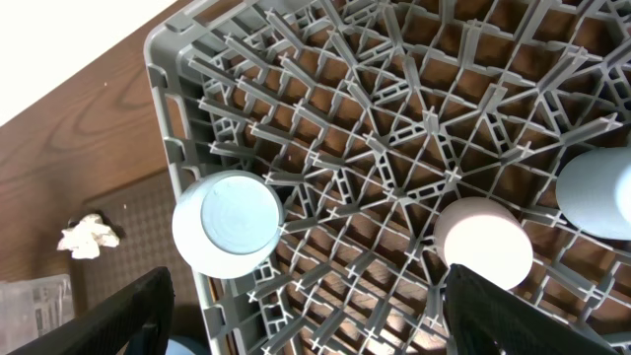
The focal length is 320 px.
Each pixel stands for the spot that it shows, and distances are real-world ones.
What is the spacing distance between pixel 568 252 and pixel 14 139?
91.8 centimetres

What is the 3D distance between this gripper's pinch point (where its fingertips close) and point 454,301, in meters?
0.044

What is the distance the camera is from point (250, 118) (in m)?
0.419

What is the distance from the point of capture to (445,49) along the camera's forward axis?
33.6cm

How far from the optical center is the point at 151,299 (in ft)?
0.287

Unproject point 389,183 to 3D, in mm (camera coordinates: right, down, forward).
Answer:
(83, 9, 346)

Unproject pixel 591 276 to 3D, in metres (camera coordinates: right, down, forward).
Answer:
(0.251, 0.091, 0.286)

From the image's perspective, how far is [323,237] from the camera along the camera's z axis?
37.8cm

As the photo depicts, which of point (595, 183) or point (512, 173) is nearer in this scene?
point (595, 183)

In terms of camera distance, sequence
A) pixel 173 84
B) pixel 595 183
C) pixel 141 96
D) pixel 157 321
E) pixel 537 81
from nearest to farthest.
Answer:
pixel 157 321, pixel 595 183, pixel 537 81, pixel 173 84, pixel 141 96

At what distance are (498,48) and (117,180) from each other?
1.842ft

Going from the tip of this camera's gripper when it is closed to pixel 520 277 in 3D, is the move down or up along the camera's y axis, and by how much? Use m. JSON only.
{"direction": "down", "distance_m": 0.035}

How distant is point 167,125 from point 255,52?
0.441 ft

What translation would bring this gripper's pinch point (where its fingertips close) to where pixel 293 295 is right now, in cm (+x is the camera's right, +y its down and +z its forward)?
(-2.3, 11.1, 29.5)

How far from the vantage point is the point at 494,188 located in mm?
310

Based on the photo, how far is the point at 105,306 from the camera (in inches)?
2.90

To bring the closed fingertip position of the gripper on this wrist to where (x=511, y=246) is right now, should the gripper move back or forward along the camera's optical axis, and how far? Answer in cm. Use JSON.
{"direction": "forward", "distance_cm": 12.6}

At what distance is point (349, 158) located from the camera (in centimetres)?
36.5

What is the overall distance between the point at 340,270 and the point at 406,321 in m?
0.088

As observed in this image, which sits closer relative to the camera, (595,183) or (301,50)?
(595,183)

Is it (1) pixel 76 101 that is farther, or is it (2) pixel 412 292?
(1) pixel 76 101

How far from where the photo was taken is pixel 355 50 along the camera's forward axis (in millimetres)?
370

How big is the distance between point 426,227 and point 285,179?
15.9cm

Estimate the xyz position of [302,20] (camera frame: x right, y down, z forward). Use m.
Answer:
(-0.013, -0.192, 0.393)

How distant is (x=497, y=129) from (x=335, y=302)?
253 millimetres

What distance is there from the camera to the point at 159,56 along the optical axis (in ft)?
1.271

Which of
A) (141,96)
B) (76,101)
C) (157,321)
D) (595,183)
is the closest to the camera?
(157,321)
